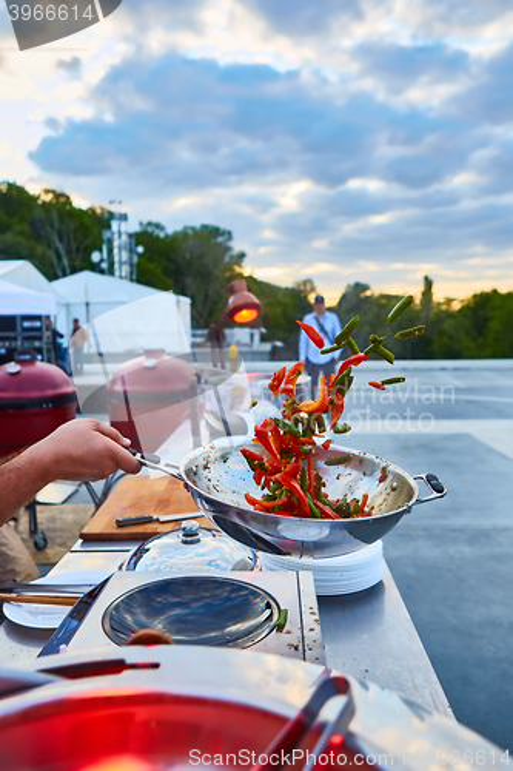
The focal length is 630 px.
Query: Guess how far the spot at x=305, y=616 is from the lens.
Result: 0.93m.
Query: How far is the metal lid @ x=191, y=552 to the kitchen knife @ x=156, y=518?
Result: Somewhere around 0.55m.
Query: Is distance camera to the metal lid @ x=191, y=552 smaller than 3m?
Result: yes
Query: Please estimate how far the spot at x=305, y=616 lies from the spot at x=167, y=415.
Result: Approximately 1.54m.
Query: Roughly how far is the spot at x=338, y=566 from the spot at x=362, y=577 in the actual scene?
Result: Estimated: 0.09m.
